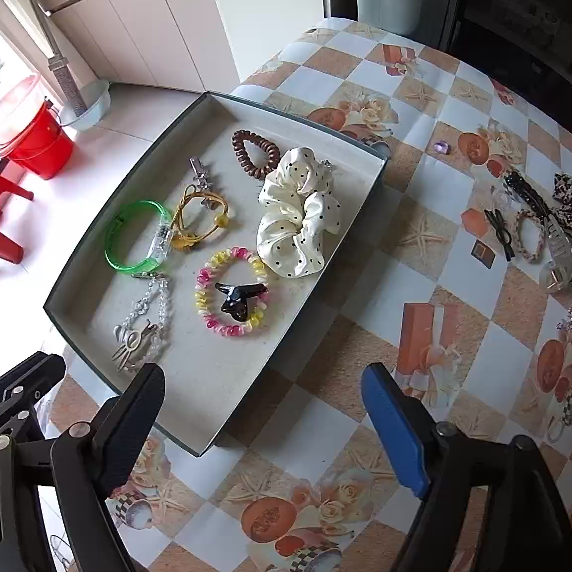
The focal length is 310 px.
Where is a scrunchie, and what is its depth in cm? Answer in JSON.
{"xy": [296, 195], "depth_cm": 24.7}
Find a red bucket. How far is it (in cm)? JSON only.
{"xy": [40, 148], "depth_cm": 99.6}
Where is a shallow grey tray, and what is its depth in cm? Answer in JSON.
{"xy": [211, 371], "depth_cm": 24.3}
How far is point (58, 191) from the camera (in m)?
1.13
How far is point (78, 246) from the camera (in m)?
0.26
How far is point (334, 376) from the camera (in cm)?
23.0
